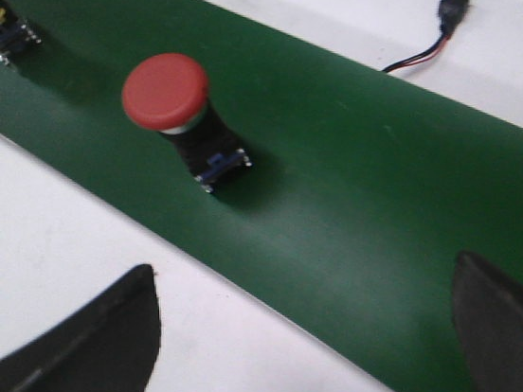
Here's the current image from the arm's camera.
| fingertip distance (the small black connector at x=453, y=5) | 30.3 cm. |
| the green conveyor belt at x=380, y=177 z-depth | 24.9 cm. |
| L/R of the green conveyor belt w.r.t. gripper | Right. |
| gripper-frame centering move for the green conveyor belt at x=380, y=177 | 3.9 cm to the right, 2.2 cm down. |
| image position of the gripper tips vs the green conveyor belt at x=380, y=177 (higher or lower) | Lower. |
